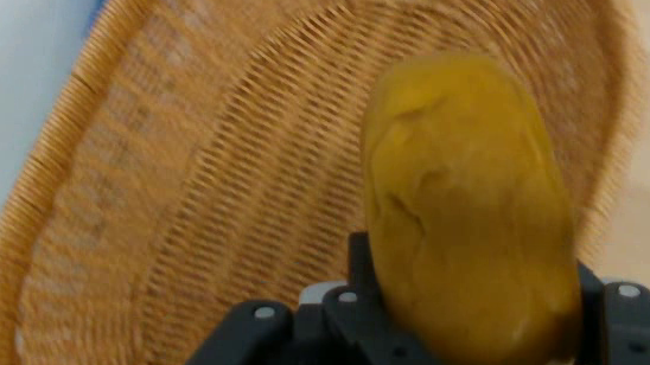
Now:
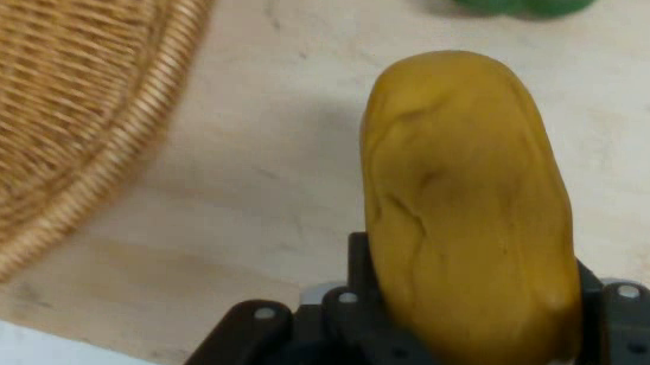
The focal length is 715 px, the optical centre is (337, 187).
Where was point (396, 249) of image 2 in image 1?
moved
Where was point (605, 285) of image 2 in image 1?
on the gripper
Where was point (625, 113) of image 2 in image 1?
out of view
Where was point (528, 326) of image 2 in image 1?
moved
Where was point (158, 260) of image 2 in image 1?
out of view
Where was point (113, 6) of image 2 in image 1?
hidden
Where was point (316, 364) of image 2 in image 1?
moved
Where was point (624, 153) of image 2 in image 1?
out of view
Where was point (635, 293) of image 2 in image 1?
on the gripper
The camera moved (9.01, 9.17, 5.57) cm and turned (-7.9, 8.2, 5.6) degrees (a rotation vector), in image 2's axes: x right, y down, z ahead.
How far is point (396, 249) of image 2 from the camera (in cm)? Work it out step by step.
Same point in image 1: it moved, so can't triangulate
Depth ~ 15.5 cm
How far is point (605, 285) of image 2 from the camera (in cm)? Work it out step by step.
Same point in image 1: it moves with the camera, so can't triangulate
Depth ~ 15.4 cm
